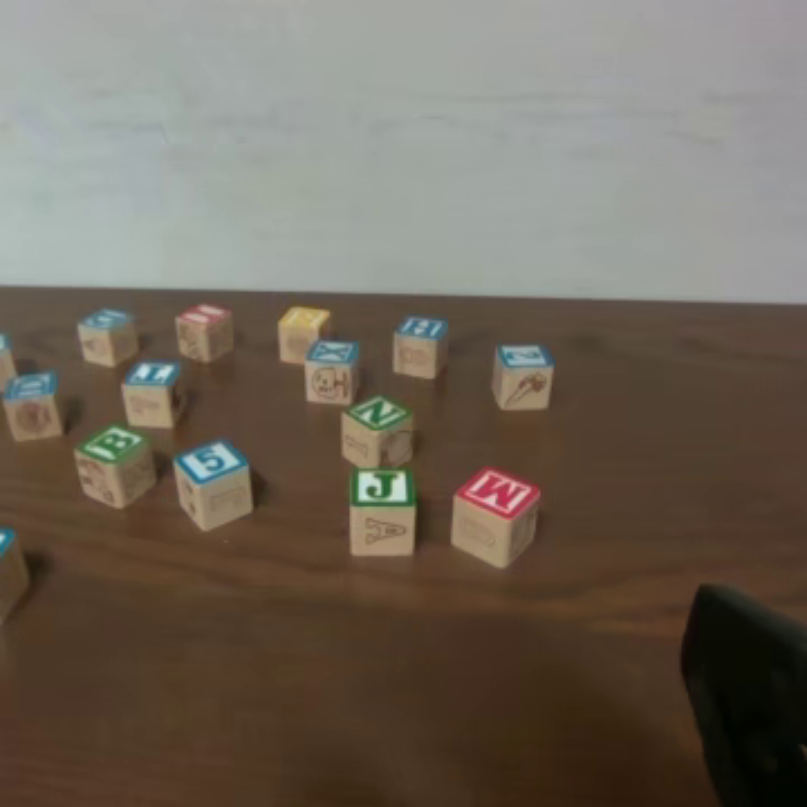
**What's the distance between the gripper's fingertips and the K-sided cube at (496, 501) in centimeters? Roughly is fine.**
26 cm

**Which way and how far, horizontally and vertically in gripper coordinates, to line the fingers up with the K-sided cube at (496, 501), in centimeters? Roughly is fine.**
9 cm right; 11 cm down

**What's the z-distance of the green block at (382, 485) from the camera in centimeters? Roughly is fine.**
35 cm

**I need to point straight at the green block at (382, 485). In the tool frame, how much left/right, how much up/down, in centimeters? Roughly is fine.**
4 cm right; 11 cm down

